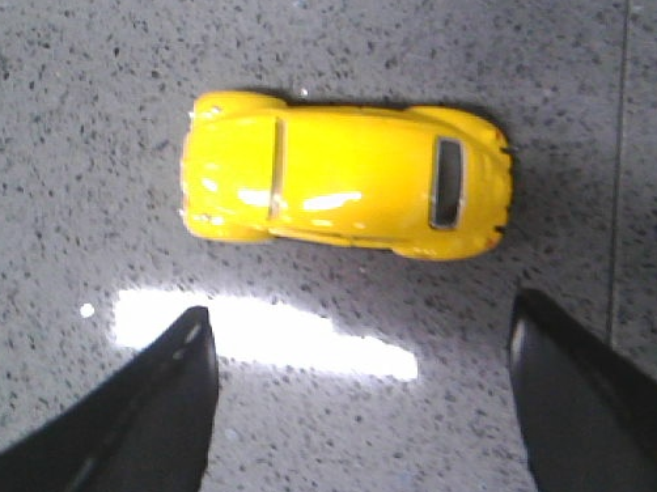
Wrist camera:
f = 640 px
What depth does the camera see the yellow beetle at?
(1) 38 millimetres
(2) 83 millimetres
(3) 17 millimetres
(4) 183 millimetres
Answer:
4
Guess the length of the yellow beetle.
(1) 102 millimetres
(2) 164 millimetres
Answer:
1
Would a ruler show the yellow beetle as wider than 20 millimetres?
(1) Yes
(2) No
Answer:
1
